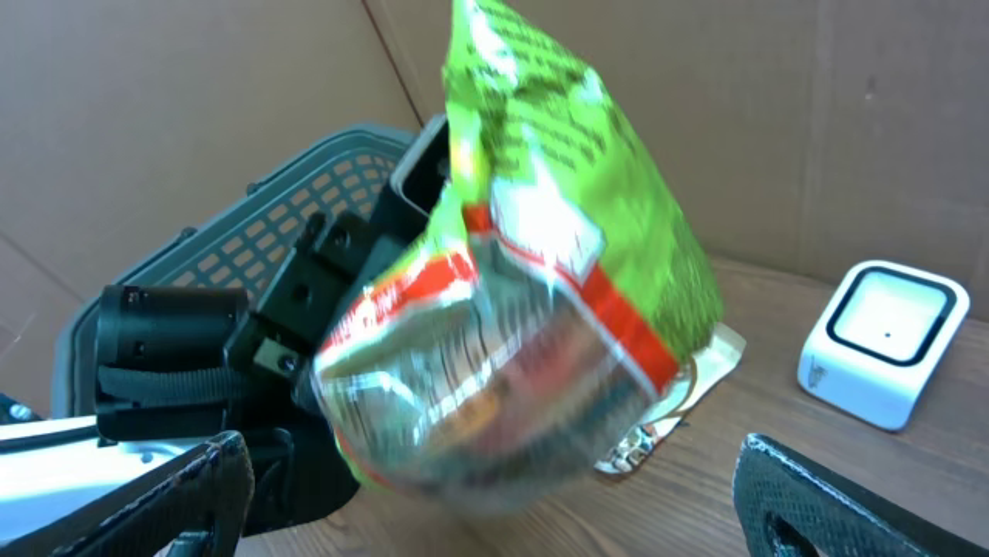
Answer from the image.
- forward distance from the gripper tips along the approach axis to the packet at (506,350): 0.011 m
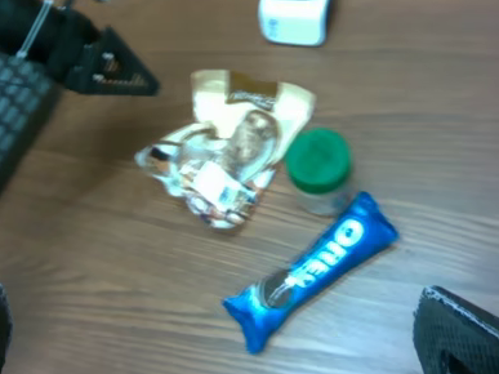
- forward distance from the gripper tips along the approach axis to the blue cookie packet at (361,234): 0.271 m
